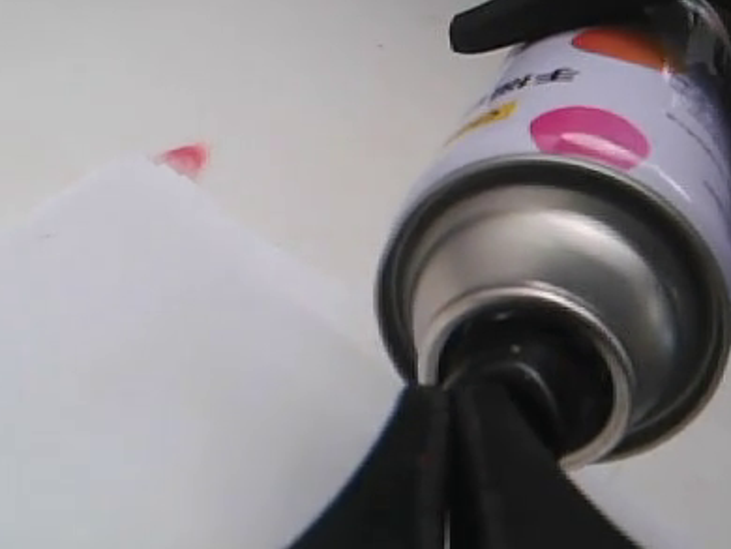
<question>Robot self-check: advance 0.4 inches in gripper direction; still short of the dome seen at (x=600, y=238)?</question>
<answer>Yes</answer>
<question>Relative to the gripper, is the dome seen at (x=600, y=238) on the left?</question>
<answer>No</answer>
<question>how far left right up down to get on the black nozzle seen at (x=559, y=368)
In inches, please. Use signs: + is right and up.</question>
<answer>(0.5, 0.5)</answer>
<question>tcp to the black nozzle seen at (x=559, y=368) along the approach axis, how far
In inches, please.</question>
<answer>0.4</answer>
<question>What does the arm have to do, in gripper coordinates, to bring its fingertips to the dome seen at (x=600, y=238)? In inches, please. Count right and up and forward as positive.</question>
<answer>(0.8, 1.1, 0.8)</answer>
